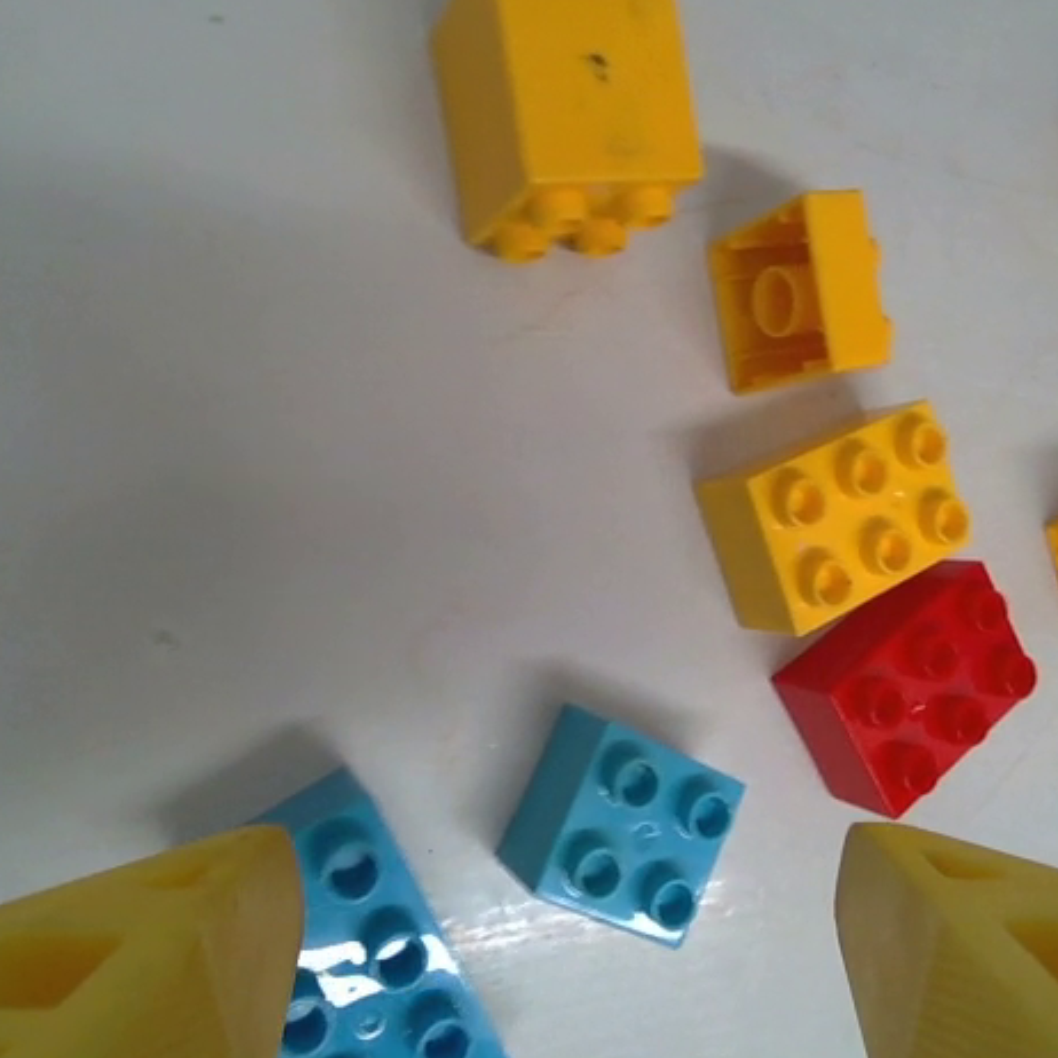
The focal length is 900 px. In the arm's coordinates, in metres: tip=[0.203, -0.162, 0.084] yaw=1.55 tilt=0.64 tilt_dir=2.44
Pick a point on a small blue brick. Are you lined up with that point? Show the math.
Small blue brick: at (621, 825)
Spot straight below the gripper: (396, 750)
Offset right in the image ≈ 0.034 m
Offset up in the image ≈ -0.013 m
Image right, in the arm's axes = (cos(yaw), sin(yaw)) = (cos(1.55), sin(1.55)) = (0.021, 1.000)
Image up, in the arm's axes = (-sin(yaw), cos(yaw)) = (-1.000, 0.021)
Move = offset right · image right + offset up · image up = 0.034 · (0.021, 1.000) + (-0.013) · (-1.000, 0.021) = (0.014, 0.034) m
Goal = tip + move = (0.203, -0.162) + (0.014, 0.034) = (0.217, -0.128) m
Length of the move = √(0.014² + 0.034²) = 0.037 m
Lined up (within 0.02 m)? 0.037 ≥ 0.02, so no
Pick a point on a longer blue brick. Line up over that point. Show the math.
Longer blue brick: at (369, 962)
Spot straight below the gripper: (396, 750)
Offset right in the image ≈ -0.009 m
Offset up in the image ≈ -0.027 m
Image right, in the arm's axes = (cos(yaw), sin(yaw)) = (cos(1.55), sin(1.55)) = (0.021, 1.000)
Image up, in the arm's axes = (-sin(yaw), cos(yaw)) = (-1.000, 0.021)
Move = offset right · image right + offset up · image up = -0.009 · (0.021, 1.000) + (-0.027) · (-1.000, 0.021) = (0.027, -0.010) m
Goal = tip + move = (0.203, -0.162) + (0.027, -0.010) = (0.230, -0.172) m
Length of the move = √(0.027² + (-0.010)²) = 0.029 m
Lined up before moving (within 0.02 m)? 0.029 ≥ 0.02, so no
